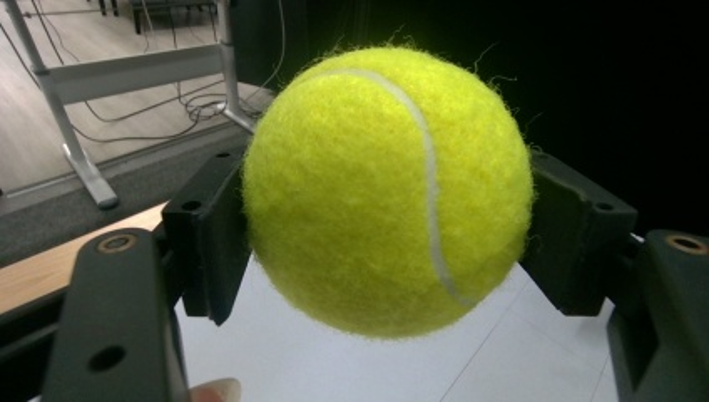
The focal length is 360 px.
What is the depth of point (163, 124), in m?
1.905
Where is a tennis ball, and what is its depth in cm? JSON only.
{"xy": [387, 175], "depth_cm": 7.2}
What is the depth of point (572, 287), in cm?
8.3
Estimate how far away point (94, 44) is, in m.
2.721
